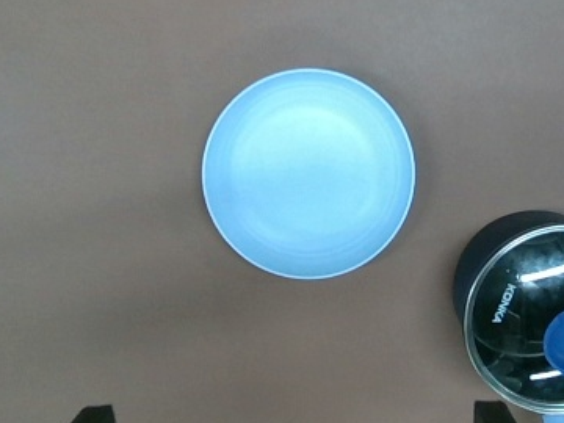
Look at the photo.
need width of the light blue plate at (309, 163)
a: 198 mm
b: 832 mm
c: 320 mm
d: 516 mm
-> a: 198 mm
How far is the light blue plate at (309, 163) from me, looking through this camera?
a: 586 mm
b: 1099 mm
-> a: 586 mm
